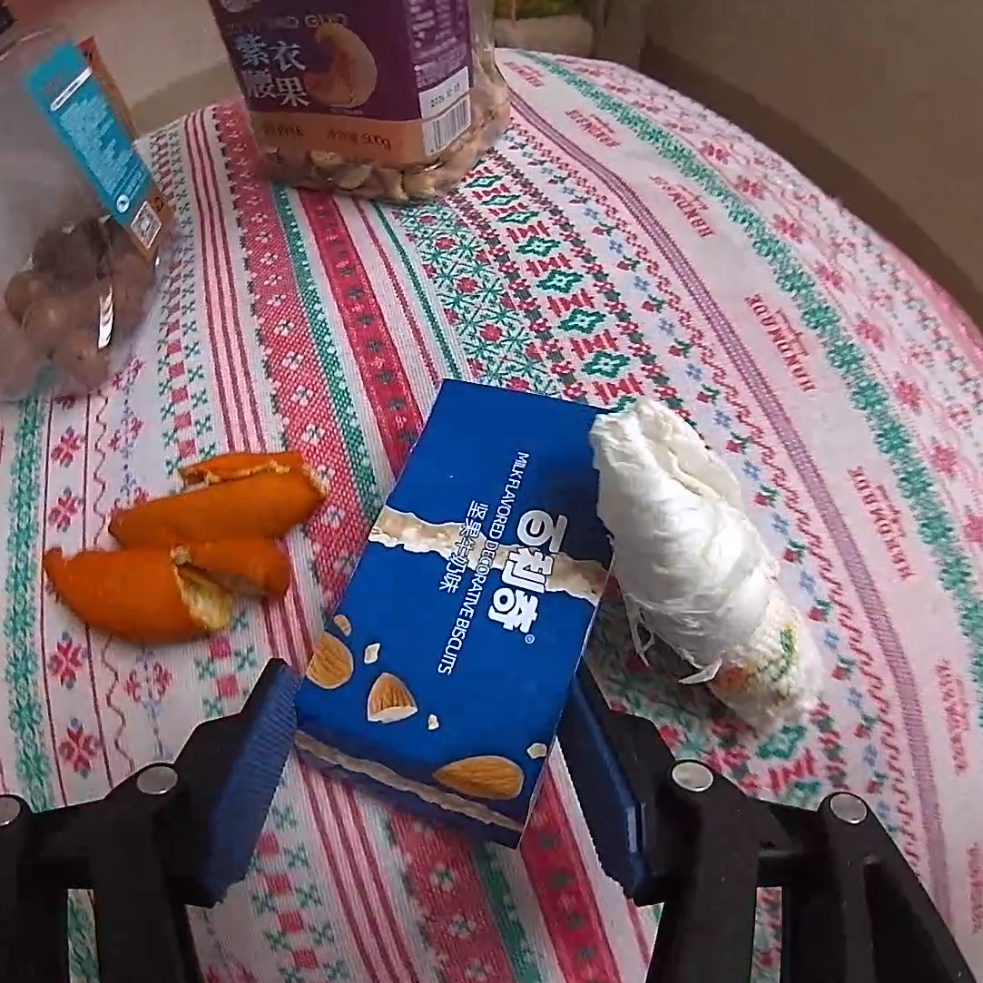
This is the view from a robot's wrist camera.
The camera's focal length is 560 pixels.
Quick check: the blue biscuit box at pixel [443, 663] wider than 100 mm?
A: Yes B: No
B
